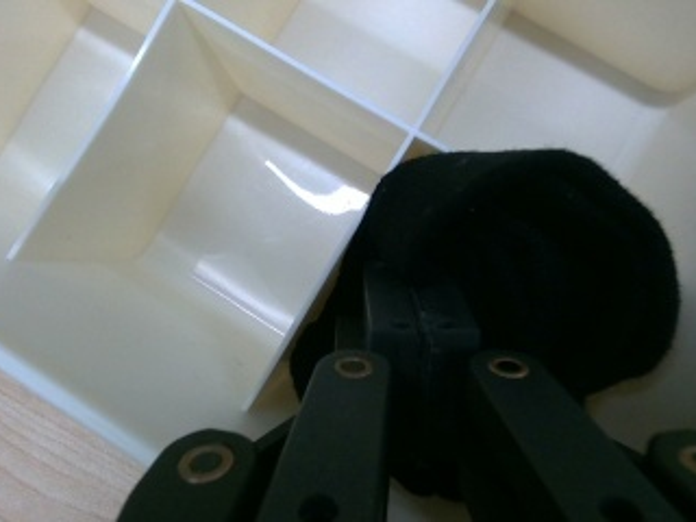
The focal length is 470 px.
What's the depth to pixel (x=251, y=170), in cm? I'd say 14.4 cm.
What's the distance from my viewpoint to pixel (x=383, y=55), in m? About 0.143 m.
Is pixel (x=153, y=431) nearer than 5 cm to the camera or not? no
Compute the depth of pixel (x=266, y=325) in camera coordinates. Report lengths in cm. Around 14.1 cm.
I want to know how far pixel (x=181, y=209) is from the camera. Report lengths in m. The camera is 0.145 m from pixel (x=181, y=209).
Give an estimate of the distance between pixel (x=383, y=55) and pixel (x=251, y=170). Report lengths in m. Best guess: 0.053 m.
